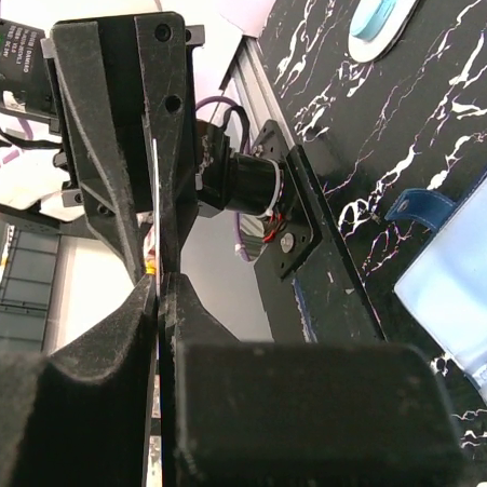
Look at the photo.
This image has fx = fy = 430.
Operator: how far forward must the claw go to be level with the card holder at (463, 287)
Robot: ~1.4 inches
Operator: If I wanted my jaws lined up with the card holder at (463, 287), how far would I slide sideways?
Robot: Right 6.2 inches
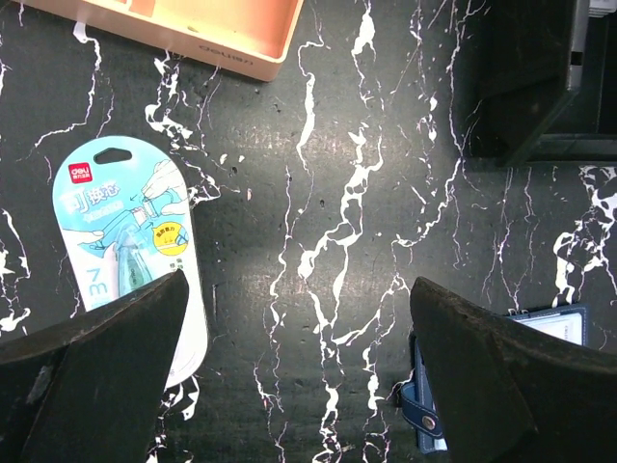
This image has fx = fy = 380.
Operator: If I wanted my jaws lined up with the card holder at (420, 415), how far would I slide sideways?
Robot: Right 3.5 inches
